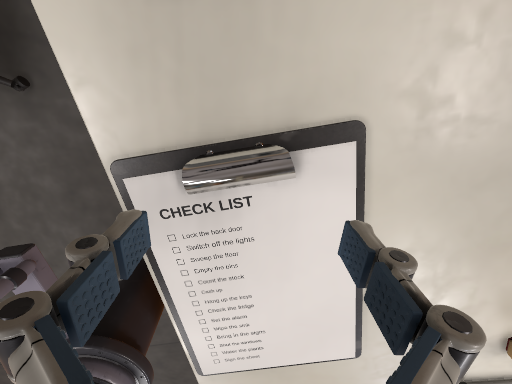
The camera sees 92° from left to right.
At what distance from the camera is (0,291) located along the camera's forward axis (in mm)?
277

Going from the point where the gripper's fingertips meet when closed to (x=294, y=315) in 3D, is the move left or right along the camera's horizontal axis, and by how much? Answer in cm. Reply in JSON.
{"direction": "right", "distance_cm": 5.2}

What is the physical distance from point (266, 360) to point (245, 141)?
0.976 ft

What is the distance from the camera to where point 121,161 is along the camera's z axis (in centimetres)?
21.8

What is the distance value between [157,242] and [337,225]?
0.183 meters

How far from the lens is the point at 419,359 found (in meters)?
0.067

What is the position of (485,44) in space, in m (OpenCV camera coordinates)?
(0.175, -0.112, 0.188)

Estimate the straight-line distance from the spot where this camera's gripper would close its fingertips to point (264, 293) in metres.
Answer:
0.174

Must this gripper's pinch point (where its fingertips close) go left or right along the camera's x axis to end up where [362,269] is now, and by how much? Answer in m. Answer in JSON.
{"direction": "right", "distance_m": 0.055}

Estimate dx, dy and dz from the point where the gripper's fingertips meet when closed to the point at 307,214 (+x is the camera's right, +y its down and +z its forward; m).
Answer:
(0.056, 0.000, 0.103)

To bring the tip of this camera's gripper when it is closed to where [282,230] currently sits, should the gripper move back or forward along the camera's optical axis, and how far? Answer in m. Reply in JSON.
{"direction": "forward", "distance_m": 0.111}

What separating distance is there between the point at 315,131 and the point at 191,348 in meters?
0.311

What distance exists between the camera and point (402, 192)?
9.38 inches

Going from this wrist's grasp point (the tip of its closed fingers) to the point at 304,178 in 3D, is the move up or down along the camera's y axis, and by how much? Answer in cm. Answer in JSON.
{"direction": "up", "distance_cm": 3.5}

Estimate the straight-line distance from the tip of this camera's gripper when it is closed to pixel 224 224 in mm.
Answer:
110

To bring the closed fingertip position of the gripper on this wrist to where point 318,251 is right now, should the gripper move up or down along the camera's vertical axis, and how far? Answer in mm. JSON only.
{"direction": "down", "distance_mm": 40}

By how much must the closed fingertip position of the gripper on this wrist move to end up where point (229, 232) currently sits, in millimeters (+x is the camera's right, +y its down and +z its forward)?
(-22, 19, 111)

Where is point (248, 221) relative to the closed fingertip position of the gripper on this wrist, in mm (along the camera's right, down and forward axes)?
(-2, 7, 106)

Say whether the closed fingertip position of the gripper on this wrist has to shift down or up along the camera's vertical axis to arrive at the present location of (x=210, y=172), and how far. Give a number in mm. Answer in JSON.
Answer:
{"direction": "up", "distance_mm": 39}

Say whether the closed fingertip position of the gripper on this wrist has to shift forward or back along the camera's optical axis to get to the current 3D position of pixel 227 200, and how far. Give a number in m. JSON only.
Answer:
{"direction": "forward", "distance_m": 0.096}
